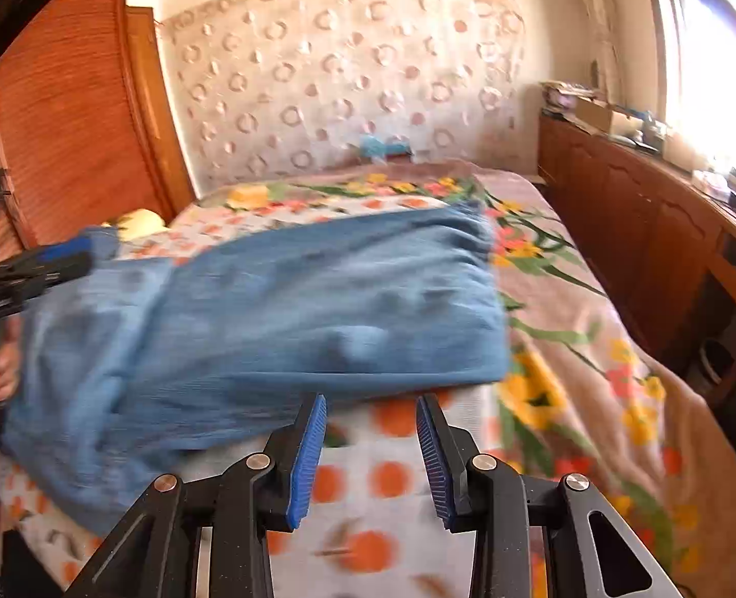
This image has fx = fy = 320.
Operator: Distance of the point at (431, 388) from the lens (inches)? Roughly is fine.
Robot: 6in.
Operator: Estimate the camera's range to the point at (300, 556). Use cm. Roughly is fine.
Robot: 10cm.
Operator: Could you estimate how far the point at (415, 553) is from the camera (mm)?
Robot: 96mm.
